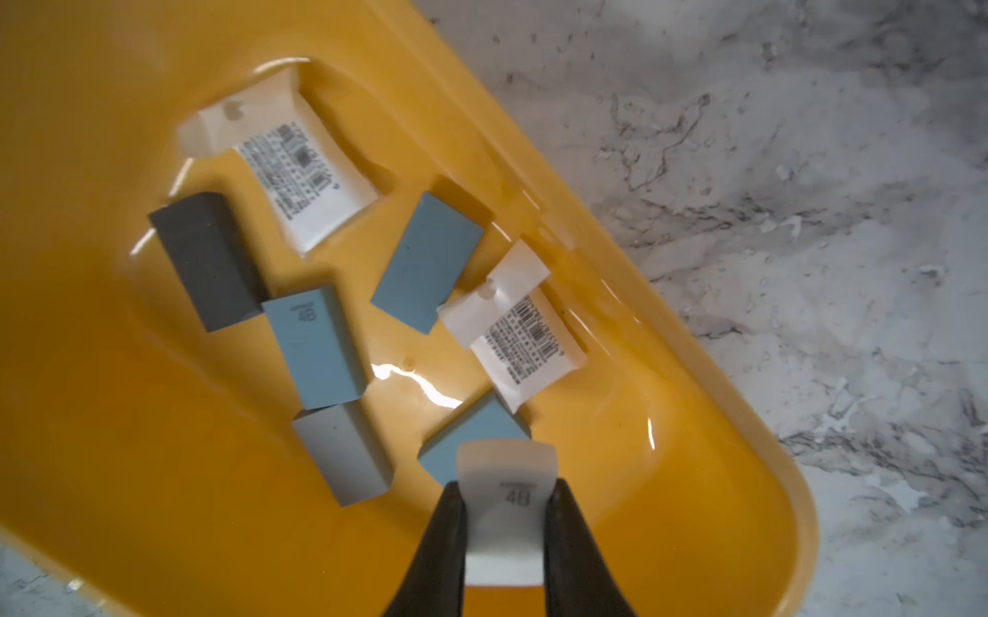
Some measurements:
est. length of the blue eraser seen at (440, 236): 4 cm
